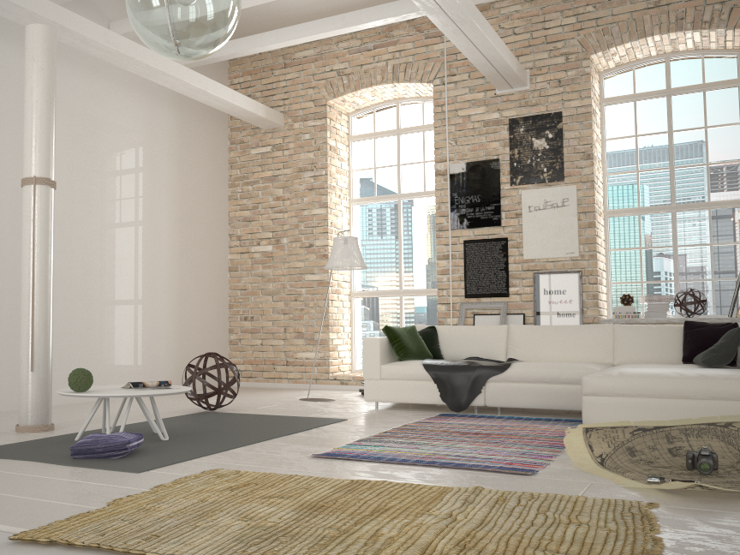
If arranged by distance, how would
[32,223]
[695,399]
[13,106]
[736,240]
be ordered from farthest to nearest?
[736,240]
[13,106]
[32,223]
[695,399]

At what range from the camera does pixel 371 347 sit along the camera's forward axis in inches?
284

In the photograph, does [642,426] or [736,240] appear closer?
[642,426]

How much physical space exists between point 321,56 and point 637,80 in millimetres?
3837

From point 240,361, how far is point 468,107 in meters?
4.41

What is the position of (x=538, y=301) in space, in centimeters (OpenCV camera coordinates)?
(185, 26, 874)

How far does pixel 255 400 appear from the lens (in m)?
8.11

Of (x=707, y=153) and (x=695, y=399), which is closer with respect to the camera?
(x=695, y=399)

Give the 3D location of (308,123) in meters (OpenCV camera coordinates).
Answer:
(-0.81, -2.03, 10.06)

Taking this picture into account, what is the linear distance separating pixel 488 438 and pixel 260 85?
673 cm

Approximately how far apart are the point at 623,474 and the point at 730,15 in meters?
5.98

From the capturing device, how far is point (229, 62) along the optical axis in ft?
34.9

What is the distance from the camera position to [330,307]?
387 inches

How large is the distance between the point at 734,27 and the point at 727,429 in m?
5.20

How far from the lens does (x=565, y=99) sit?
28.8 feet

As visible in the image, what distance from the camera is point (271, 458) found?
14.3 ft

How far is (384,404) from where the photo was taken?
7.69m

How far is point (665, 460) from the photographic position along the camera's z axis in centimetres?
430

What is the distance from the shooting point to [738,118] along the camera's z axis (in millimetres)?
8723

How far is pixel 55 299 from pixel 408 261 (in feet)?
14.9

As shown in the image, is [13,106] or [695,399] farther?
[13,106]

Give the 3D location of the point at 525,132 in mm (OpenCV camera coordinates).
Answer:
(1741, -1644, 8911)

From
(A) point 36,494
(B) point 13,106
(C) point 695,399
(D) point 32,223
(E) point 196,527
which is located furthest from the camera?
(B) point 13,106
